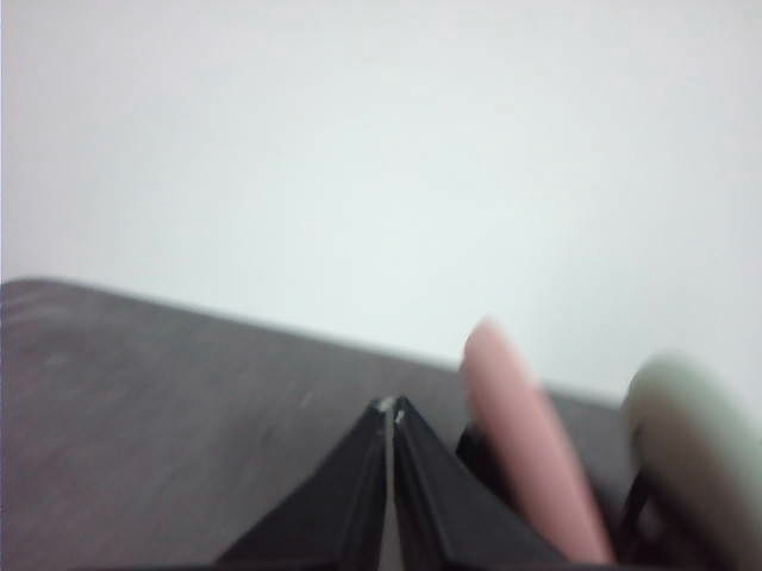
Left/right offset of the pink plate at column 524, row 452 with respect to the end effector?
About 0.072 m right, I think.
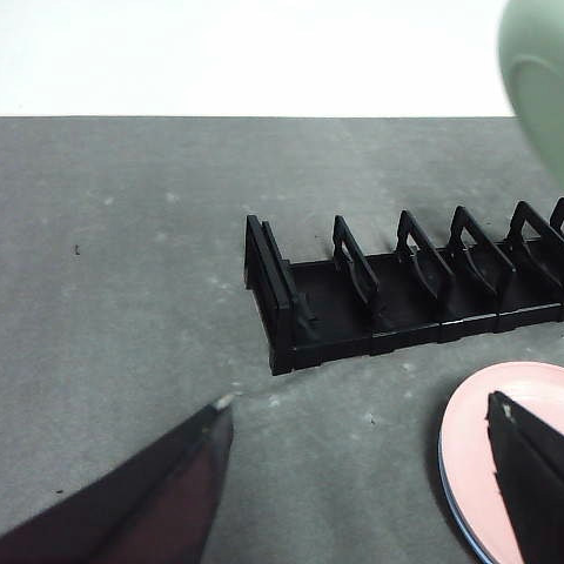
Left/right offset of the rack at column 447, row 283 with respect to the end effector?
About 0.073 m right, I think.
